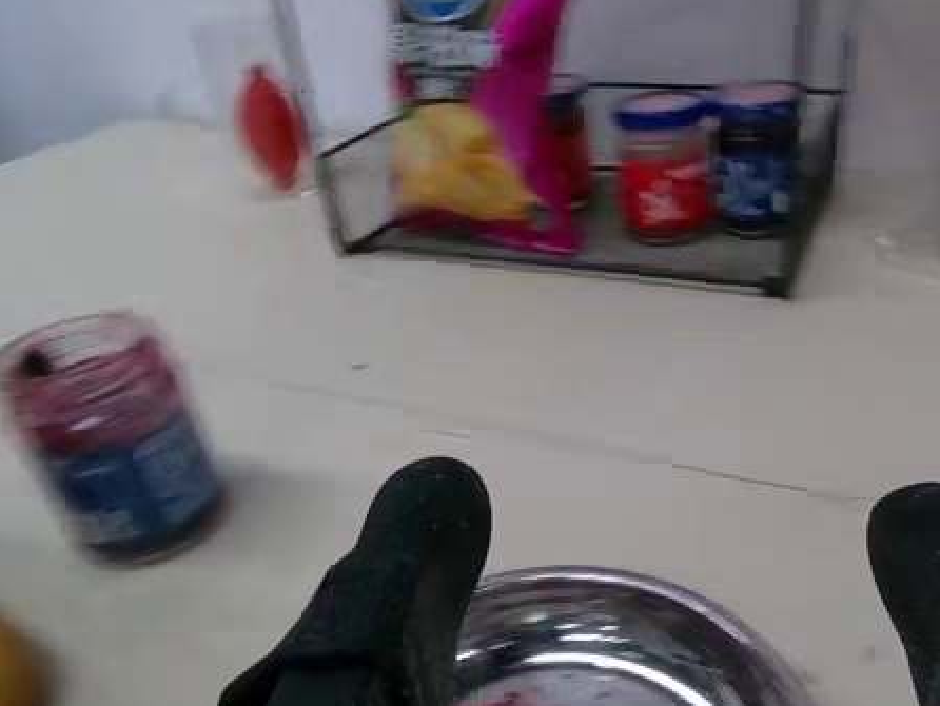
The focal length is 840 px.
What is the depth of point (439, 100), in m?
0.476
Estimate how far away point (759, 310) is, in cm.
44.7
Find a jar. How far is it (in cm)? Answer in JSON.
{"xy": [91, 399], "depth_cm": 27.3}
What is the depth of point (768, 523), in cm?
30.9
